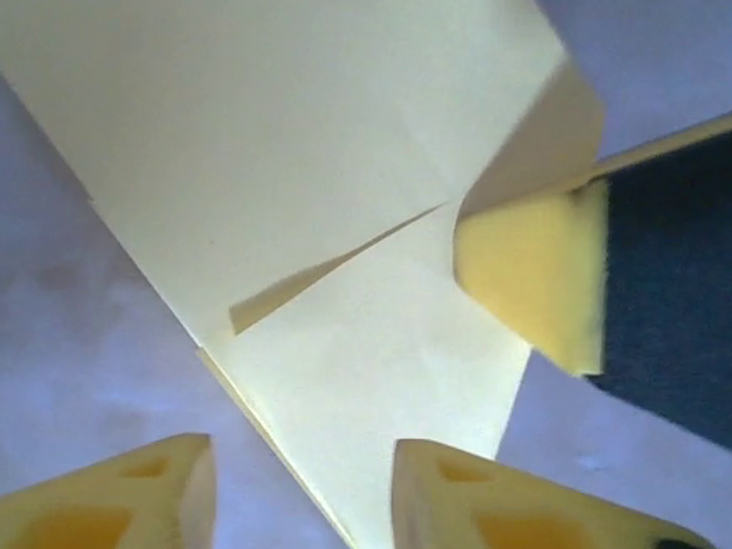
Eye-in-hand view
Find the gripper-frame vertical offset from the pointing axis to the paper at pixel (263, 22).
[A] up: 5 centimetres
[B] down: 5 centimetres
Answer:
[A]
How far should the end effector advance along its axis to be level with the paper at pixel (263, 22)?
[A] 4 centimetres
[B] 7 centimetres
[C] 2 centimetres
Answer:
[B]
